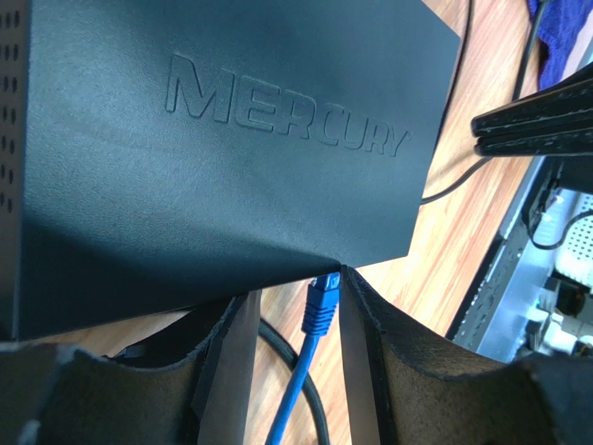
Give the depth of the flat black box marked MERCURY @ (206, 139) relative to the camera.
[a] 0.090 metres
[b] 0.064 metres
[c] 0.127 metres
a
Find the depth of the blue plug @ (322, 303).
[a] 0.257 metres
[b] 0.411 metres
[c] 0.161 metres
c
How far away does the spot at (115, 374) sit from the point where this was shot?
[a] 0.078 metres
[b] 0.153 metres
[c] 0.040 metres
c
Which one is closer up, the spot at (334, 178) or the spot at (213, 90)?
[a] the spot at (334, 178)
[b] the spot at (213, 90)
b
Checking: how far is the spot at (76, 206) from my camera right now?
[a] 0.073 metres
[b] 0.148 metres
a
